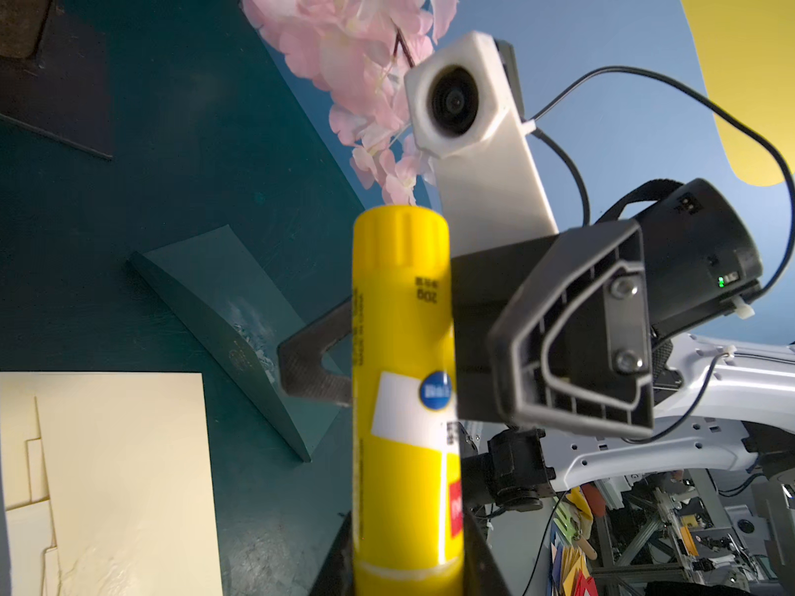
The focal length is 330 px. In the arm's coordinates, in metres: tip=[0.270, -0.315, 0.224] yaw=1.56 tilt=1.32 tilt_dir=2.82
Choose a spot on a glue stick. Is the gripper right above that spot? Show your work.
Glue stick: pixel (400, 290)
Where the gripper would land: (137, 566)
Offset right in the picture ~ -0.040 m, ignoring height (the point only appears right of the landing spot because of the viewpoint)
Offset up in the picture ~ 0.030 m
Picture right, in the arm's axes = (cos(yaw), sin(yaw)) = (cos(1.56), sin(1.56)) = (0.011, 1.000)
Picture up, in the arm's axes = (-sin(yaw), cos(yaw)) = (-1.000, 0.011)
Move = offset right * picture right + offset up * picture up = -0.040 * (0.011, 1.000) + 0.030 * (-1.000, 0.011) = (-0.030, -0.040) m
Goal = tip + move = (0.270, -0.315) + (-0.030, -0.040) = (0.240, -0.355) m
Distance to move = sqrt((-0.030)**2 + (-0.040)**2) = 0.050 m
Lined up (within 0.02 m)? 0.050 >= 0.02, so no
